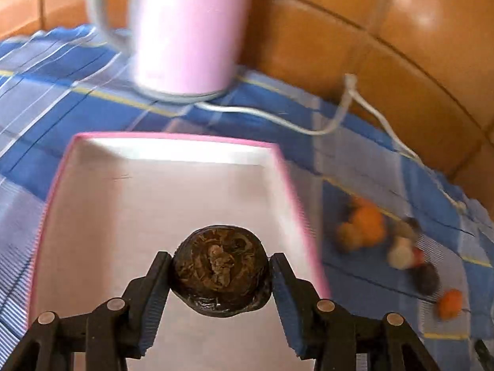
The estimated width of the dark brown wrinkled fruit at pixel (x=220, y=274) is 0.04 m.
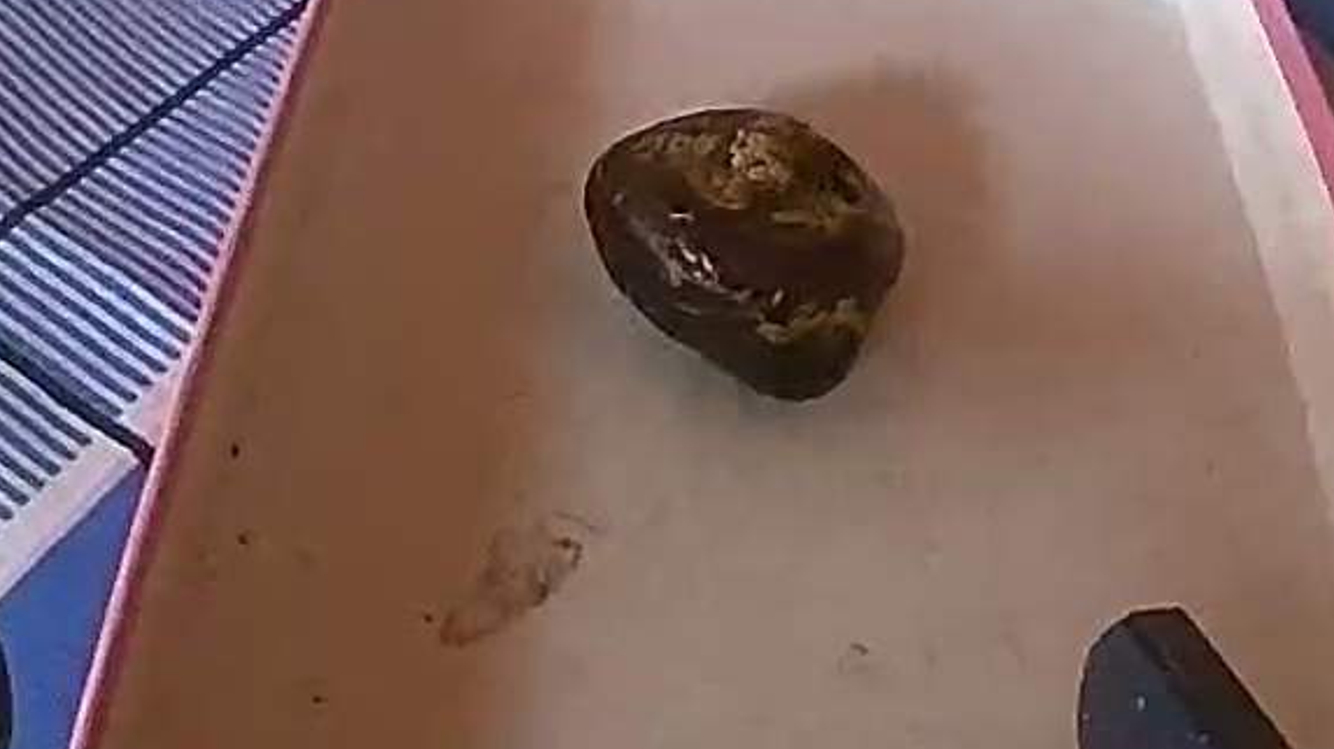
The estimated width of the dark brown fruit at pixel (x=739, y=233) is 0.05 m.
